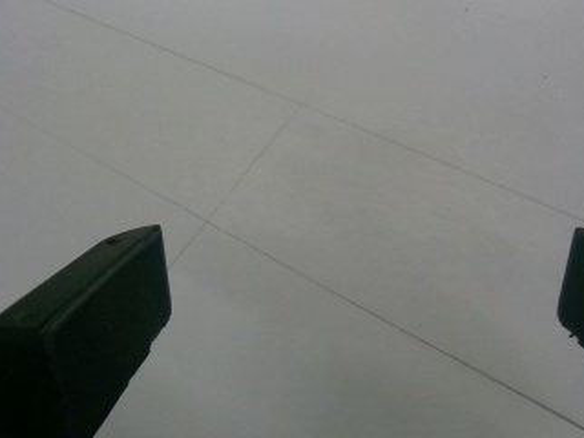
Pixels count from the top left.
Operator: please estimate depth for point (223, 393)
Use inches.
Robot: 6.8in.
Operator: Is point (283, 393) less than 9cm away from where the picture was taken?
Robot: No.
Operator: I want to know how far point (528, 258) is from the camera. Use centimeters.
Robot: 18.2cm.
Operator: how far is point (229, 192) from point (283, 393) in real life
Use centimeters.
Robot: 10.7cm.
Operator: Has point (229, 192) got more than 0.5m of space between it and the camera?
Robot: No.
